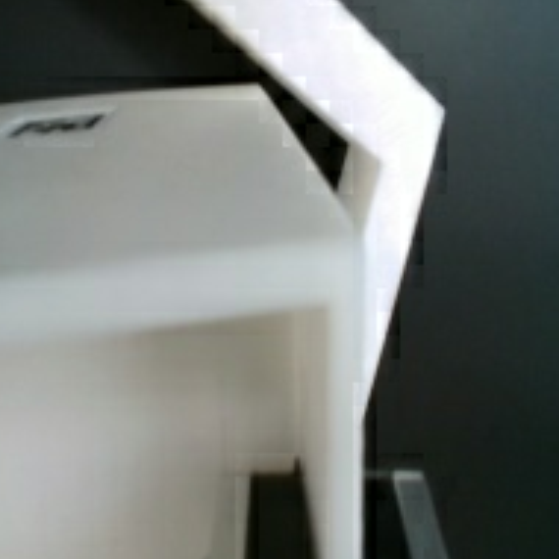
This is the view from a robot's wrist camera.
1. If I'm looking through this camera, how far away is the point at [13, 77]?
Close to 16.0 cm.
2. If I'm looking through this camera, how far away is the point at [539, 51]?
Close to 21.7 cm.
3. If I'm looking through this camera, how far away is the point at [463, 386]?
Close to 23.5 cm.
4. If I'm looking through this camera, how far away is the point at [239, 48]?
Close to 17.9 cm.
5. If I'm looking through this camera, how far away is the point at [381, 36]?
Close to 19.4 cm.
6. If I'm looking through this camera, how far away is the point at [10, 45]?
Close to 15.8 cm.
